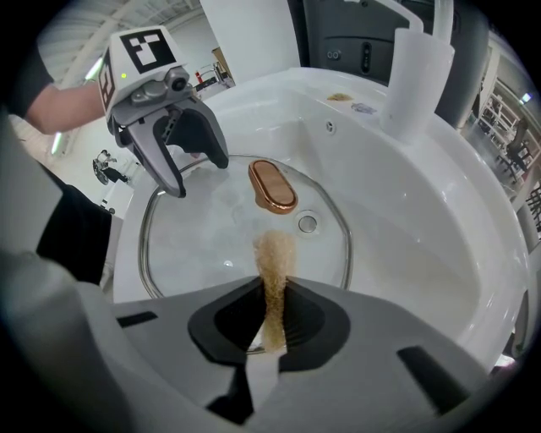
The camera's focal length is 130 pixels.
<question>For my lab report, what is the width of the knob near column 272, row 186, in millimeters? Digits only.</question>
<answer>39</answer>
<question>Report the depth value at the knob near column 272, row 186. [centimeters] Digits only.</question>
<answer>12.5</answer>
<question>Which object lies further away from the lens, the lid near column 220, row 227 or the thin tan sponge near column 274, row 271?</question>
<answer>lid</answer>
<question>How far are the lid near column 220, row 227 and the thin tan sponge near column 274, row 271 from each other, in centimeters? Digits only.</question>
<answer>22.7</answer>
